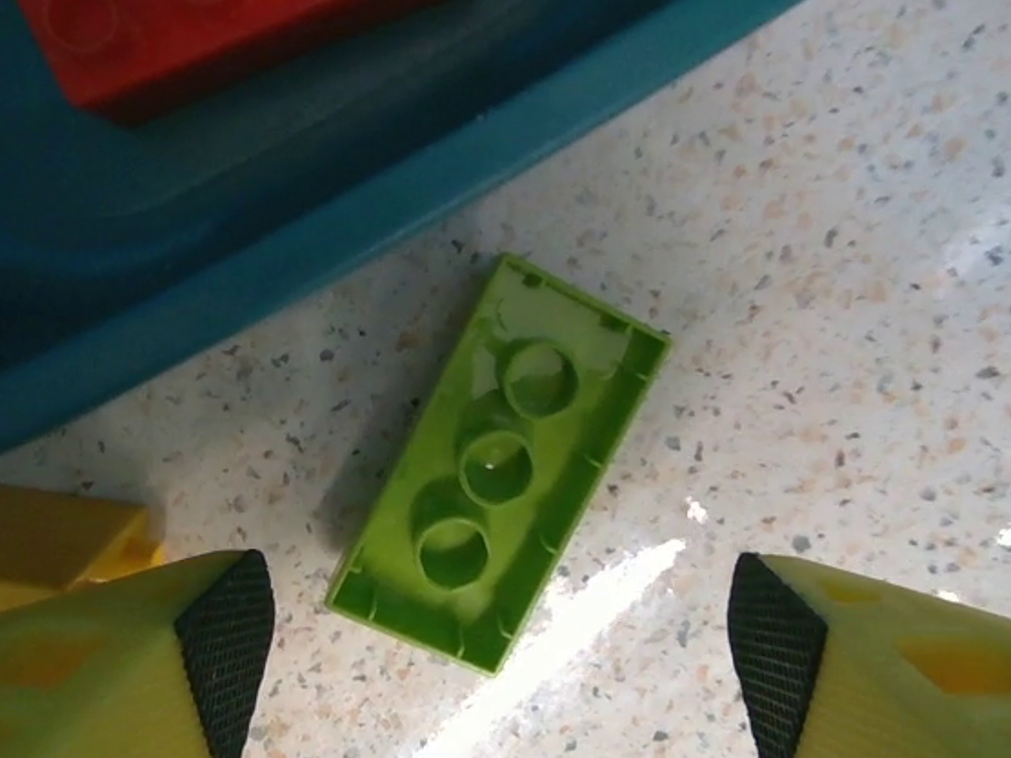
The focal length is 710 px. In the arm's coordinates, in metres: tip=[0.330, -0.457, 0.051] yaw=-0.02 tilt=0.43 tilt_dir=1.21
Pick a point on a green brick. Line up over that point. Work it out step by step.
Green brick: at (500, 462)
Going straight down, the gripper lands at: (479, 528)
Offset right in the picture ≈ 0.004 m
Offset up in the picture ≈ 0.011 m
Picture right, in the arm's axes = (cos(yaw), sin(yaw)) = (cos(-0.02), sin(-0.02)) = (1.000, -0.020)
Picture up, in the arm's axes = (-sin(yaw), cos(yaw)) = (0.020, 1.000)
Move = offset right × picture right + offset up × picture up = 0.004 × (1.000, -0.020) + 0.011 × (0.020, 1.000) = (0.004, 0.011) m
Goal = tip + move = (0.330, -0.457) + (0.004, 0.011) = (0.334, -0.446) m
Distance to move = √(0.004² + 0.011²) = 0.012 m
Lined up before moving (within 0.02 m)? 0.012 < 0.02, so yes
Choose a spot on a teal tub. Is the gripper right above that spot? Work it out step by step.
Teal tub: at (455, 168)
Going straight down, the gripper lands at: (479, 528)
Offset right in the picture ≈ -0.008 m
Offset up in the picture ≈ 0.050 m
Picture right, in the arm's axes = (cos(yaw), sin(yaw)) = (cos(-0.02), sin(-0.02)) = (1.000, -0.020)
Picture up, in the arm's axes = (-sin(yaw), cos(yaw)) = (0.020, 1.000)
Move = offset right × picture right + offset up × picture up = -0.008 × (1.000, -0.020) + 0.050 × (0.020, 1.000) = (-0.007, 0.050) m
Goal = tip + move = (0.330, -0.457) + (-0.007, 0.050) = (0.323, -0.407) m
Distance to move = √((-0.007)² + 0.050²) = 0.050 m
Lined up (within 0.02 m)? 0.050 ≥ 0.02, so no
